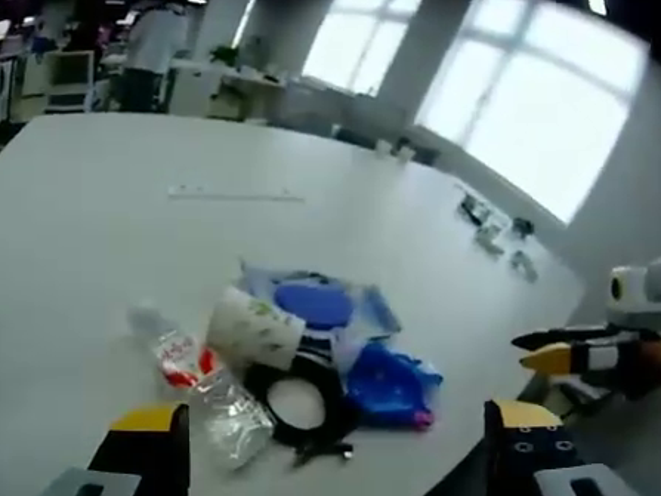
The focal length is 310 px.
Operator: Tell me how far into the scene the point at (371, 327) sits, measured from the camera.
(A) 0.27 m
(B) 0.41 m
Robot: B
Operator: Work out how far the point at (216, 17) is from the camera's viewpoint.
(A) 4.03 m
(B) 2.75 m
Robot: A
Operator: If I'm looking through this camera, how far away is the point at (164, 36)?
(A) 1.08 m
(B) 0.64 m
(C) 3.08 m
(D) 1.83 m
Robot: D
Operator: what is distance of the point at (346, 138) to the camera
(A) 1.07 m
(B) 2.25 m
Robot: B
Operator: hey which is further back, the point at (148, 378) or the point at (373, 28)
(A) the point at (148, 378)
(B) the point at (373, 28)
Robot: B
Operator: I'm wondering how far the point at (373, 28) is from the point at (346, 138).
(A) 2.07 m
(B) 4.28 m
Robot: A
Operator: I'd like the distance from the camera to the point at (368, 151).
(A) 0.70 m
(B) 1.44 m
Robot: B
